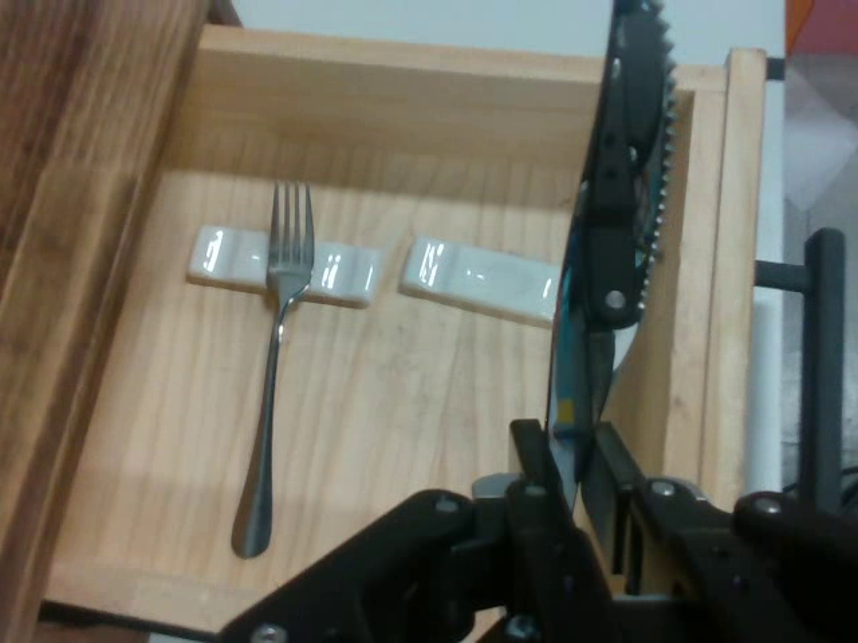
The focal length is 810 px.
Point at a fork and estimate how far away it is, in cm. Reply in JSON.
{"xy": [290, 265], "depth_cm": 47.1}
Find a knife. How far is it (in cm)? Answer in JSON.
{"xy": [620, 243], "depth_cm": 14.7}
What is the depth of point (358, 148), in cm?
50.9
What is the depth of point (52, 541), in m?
0.355
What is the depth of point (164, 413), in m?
0.465
